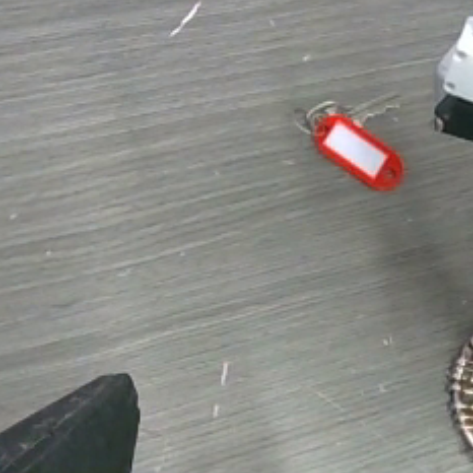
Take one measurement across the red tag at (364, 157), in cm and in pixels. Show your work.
Actual size ≈ 4.9 cm
Edges: (318, 123), (398, 182)
Apparent size = sqrt((398 - 318)^2 + (182 - 123)^2) = 99 px
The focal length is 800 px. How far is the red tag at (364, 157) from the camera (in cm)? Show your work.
Depth = focal length * actual size / apparent size = 800 * 4.9 / 99 = 39.6 cm
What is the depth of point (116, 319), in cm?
35.3
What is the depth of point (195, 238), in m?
0.368
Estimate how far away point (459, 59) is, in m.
0.234
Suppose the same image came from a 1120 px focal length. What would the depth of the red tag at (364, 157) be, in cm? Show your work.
Depth = focal length * actual size / apparent size = 1120 * 4.9 / 99 = 55.4 cm
